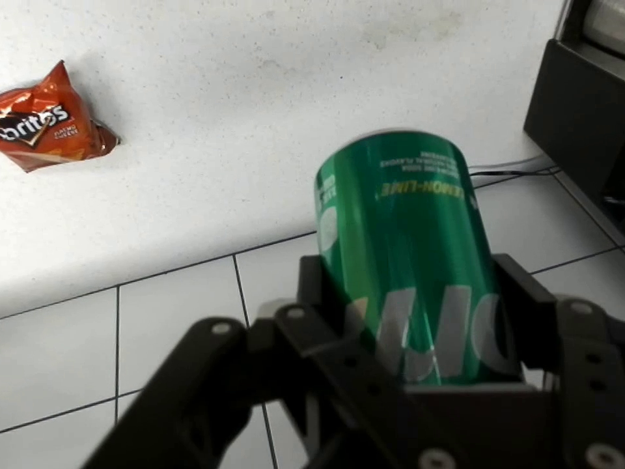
Which one is deeper in the image, the can seen at 405,208 or the spot at pixel 587,313?
As for the spot at pixel 587,313 and the can seen at 405,208, the farther away is the can seen at 405,208.
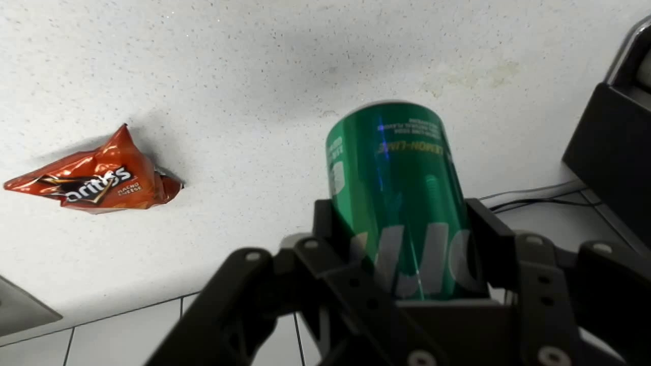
Which one is deeper in the image, the can seen at 396,173 or the spot at pixel 477,18?
As for the spot at pixel 477,18 and the can seen at 396,173, the farther away is the spot at pixel 477,18.
